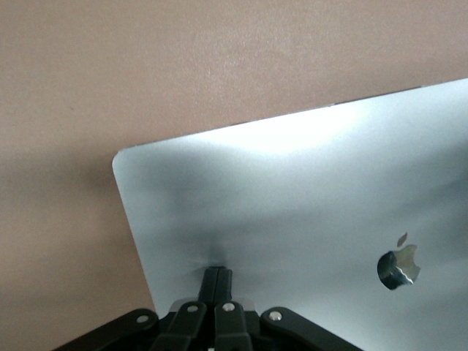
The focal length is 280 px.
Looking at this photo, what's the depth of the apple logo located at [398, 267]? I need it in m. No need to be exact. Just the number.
0.19
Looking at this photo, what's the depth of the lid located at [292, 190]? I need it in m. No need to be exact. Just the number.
0.16
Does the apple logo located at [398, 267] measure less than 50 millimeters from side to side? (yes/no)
yes
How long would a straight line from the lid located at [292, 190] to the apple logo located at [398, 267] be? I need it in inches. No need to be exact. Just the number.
4
